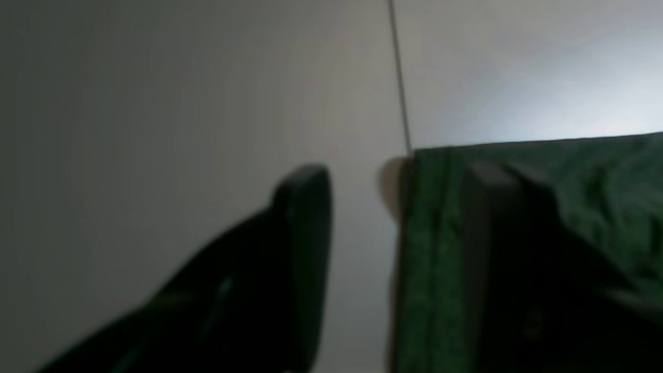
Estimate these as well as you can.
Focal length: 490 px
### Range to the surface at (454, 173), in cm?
23.1 cm

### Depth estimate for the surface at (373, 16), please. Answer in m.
0.248 m

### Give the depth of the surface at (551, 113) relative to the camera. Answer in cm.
27.8 cm

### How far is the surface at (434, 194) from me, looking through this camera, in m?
0.223 m

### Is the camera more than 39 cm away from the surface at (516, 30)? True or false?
false

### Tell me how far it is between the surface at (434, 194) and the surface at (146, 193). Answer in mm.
119 mm

